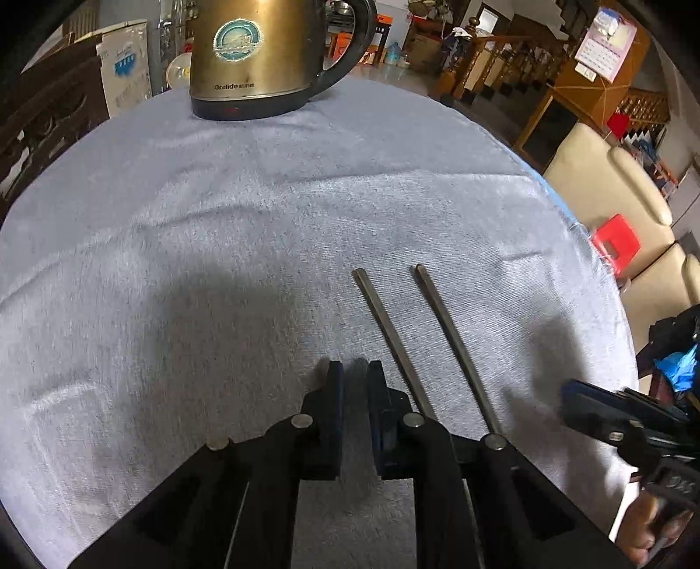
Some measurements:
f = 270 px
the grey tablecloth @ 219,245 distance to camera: 14.9cm.
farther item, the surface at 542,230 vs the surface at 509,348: The surface at 542,230.
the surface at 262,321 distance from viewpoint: 13.4cm.
